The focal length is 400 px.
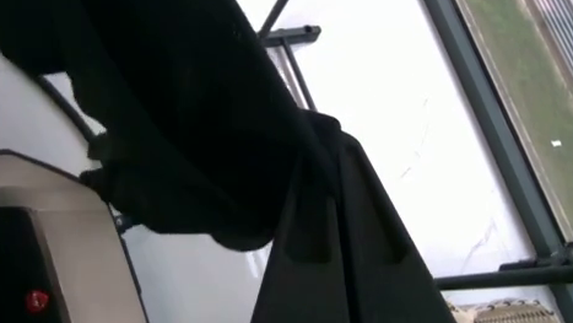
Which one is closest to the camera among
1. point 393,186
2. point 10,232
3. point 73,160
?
point 10,232

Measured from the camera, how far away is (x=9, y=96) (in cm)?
80.4

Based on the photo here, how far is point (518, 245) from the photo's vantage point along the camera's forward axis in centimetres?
125.0

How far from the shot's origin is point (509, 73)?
1.365 meters

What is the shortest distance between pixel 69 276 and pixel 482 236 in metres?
1.118

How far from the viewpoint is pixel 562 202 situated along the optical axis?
125.6 centimetres

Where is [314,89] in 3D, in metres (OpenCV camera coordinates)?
(0.084, -0.211, 1.155)

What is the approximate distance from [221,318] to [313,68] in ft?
2.379

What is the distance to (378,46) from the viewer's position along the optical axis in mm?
1307

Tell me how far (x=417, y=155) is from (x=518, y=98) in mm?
467

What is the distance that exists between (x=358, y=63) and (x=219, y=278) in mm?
774

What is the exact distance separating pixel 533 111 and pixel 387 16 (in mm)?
595

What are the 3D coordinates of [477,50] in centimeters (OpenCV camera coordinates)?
(66.4, -38.3, 134.6)

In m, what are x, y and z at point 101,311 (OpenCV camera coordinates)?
(-0.266, 0.216, 0.579)

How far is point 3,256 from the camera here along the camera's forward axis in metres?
0.569

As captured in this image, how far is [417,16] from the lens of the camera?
55.85 inches

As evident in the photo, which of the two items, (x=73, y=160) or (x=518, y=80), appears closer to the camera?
(x=73, y=160)

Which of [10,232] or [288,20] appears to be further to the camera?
[288,20]

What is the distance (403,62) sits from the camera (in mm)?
1326

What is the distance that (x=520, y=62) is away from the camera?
1323mm

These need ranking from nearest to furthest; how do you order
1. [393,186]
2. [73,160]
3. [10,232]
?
1. [10,232]
2. [73,160]
3. [393,186]

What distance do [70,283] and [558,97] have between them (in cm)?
142.9
